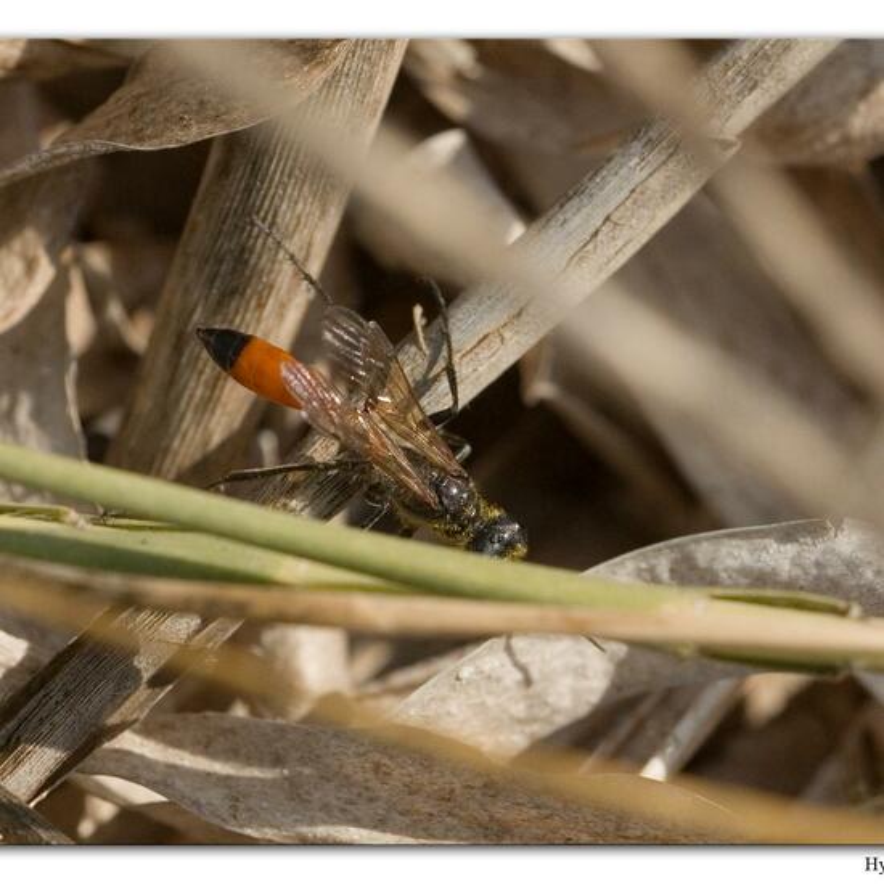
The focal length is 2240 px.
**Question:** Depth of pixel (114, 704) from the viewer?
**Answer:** That's 9.6 cm.

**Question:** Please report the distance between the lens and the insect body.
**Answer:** Around 10.1 cm.

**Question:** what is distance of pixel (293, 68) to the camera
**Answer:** Roughly 9.6 cm.

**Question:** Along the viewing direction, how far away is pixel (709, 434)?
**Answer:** It's roughly 10.8 cm from the lens.

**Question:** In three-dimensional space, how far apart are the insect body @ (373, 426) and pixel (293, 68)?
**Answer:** About 1.7 cm.

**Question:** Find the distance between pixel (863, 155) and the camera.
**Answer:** It's about 10.5 cm away.

